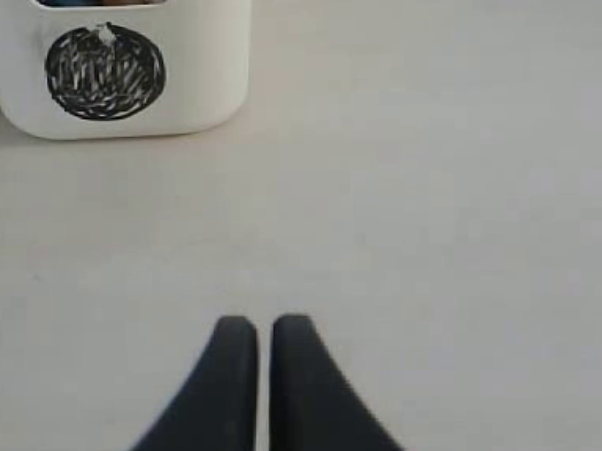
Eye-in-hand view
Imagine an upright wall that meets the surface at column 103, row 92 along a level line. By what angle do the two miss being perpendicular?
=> 86 deg
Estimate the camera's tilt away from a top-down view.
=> 50 deg
